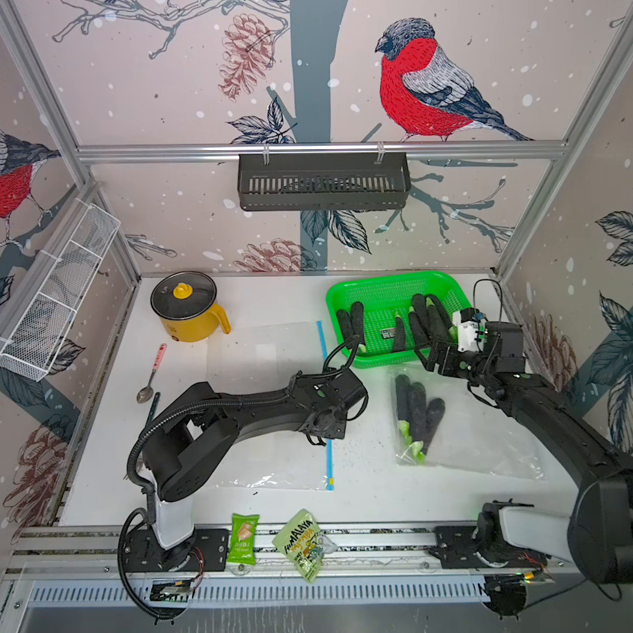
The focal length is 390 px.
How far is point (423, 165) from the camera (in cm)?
100.6
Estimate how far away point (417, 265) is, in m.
1.26
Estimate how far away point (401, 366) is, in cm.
98.0
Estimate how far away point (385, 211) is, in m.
1.11
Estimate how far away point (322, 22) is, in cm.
78.3
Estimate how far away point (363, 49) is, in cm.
82.0
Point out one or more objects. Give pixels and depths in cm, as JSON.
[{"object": "black hanging wire shelf", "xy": [295, 183], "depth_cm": 108.3}, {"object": "green printed snack bag", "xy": [300, 537], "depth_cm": 75.1}, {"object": "white wire mesh basket", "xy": [41, 326], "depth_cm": 82.8}, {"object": "small green snack packet", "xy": [243, 550], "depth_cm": 73.5}]
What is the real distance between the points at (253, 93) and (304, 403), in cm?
69.7
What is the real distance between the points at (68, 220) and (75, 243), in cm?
6.1
